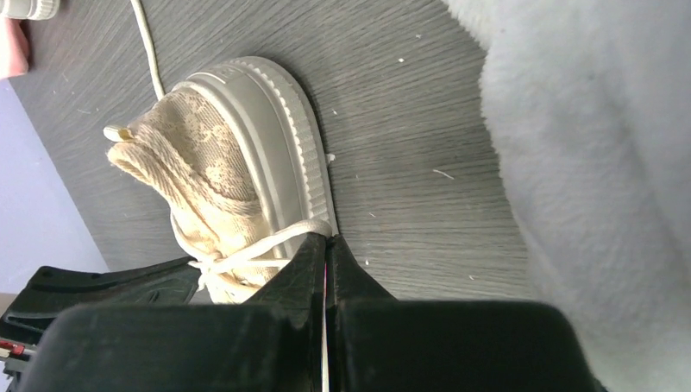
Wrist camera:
farther object (pixel (533, 180) | pixel (47, 143)) - Pixel (47, 143)
greater camera distance (pixel (31, 176), pixel (362, 155)) - Pixel (31, 176)
pixel (518, 171) camera distance - 2.6 in
closer one (pixel (462, 127), pixel (546, 253)) - Pixel (546, 253)
Euclidean pixel (546, 253)–pixel (362, 155) - 5.0 in
true distance pixel (47, 143) to pixel (533, 180) - 27.0 in
